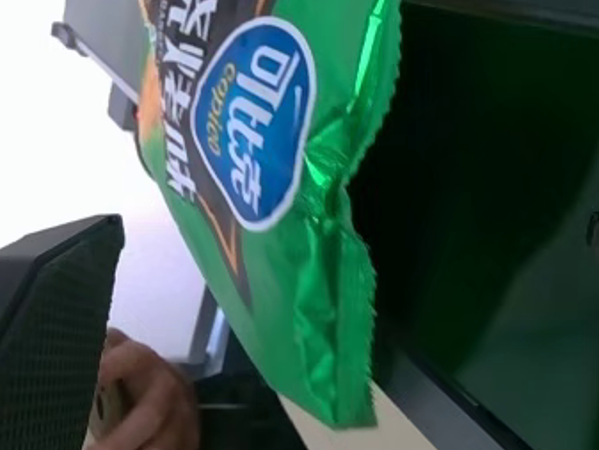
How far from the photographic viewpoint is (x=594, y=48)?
0.123 metres

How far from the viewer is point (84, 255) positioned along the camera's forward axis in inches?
3.45

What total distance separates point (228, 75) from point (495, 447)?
0.095 m

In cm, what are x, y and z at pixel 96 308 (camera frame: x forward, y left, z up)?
(9.2, 2.7, -1.1)

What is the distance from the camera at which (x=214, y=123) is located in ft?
0.535

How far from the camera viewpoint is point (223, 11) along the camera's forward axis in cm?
15.8

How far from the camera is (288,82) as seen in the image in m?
0.133

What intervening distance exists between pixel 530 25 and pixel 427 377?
0.076m

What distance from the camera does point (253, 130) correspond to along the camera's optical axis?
0.476ft

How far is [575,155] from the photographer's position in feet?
0.412

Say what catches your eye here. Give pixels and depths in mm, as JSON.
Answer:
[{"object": "bag", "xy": [267, 73], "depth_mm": 140}]

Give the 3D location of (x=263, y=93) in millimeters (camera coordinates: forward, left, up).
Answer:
(141, 7, 27)

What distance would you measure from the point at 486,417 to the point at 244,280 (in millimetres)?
60

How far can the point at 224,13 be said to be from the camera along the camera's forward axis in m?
0.157
